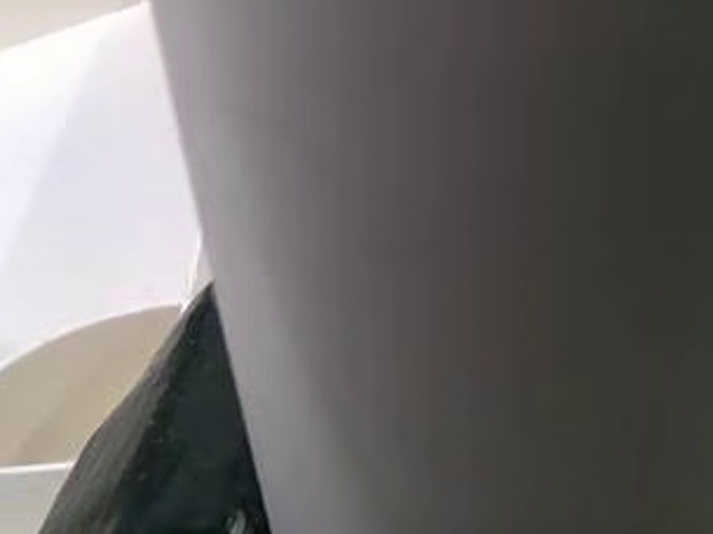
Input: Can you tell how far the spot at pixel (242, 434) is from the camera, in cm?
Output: Roughly 6.5 centimetres.
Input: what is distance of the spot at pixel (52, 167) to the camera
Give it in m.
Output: Roughly 0.254 metres.
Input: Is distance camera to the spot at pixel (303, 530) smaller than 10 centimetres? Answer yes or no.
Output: Yes.
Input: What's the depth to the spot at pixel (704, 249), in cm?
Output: Roughly 5.1 centimetres.
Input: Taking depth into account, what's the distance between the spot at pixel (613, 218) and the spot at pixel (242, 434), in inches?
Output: Roughly 1.1 inches.
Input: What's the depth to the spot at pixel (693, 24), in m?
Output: Roughly 0.045 metres.
